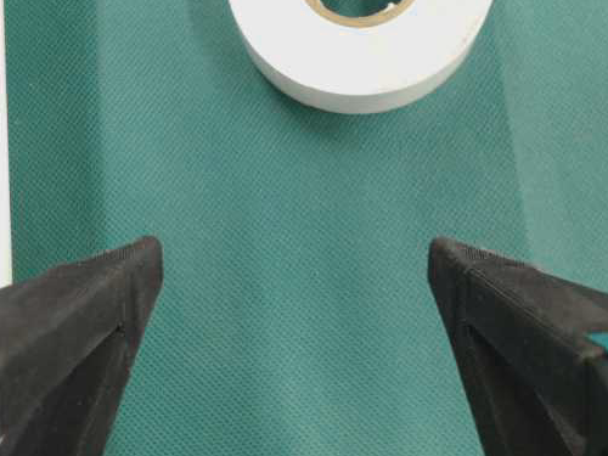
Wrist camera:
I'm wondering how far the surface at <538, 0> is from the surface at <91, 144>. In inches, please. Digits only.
5.5
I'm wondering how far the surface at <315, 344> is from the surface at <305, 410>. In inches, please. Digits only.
0.7
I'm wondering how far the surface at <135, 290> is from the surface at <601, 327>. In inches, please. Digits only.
3.3
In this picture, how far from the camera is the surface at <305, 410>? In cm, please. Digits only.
21.7
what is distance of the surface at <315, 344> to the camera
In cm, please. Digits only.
21.9
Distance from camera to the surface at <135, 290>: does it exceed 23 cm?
no
